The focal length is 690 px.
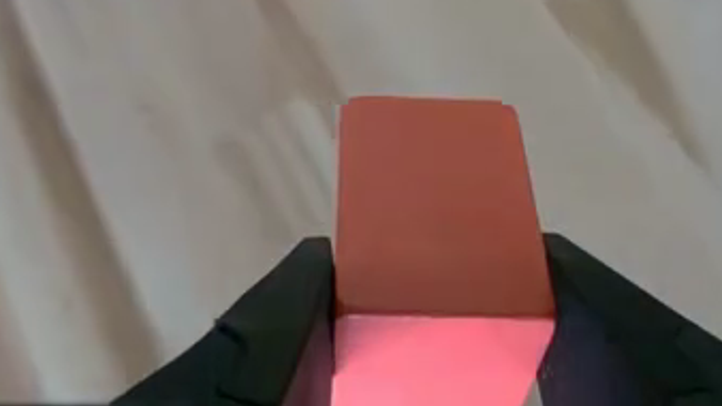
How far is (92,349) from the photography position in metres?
0.250

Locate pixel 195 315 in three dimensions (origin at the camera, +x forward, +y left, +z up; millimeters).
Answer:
(247, 58, -39)

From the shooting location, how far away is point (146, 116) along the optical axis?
265mm

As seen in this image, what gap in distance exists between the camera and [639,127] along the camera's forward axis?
241 millimetres

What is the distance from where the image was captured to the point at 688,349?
72mm

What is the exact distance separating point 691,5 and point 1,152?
0.268 meters

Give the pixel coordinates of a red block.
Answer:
(426, 199)

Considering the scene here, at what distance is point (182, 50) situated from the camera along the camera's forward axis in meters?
0.269

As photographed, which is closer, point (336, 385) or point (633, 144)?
point (336, 385)

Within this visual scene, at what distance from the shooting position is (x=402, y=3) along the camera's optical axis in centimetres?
26.2

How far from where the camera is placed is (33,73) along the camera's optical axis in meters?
0.276

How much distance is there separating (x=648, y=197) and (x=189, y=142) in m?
0.167

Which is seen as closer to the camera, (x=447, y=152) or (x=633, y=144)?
(x=447, y=152)

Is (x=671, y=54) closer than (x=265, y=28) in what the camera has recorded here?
Yes

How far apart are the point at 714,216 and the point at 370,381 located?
0.174m

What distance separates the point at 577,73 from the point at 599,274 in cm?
17.2

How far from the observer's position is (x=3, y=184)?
267mm

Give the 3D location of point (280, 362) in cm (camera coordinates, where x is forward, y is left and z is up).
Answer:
(6.9, 0.8, -1.5)
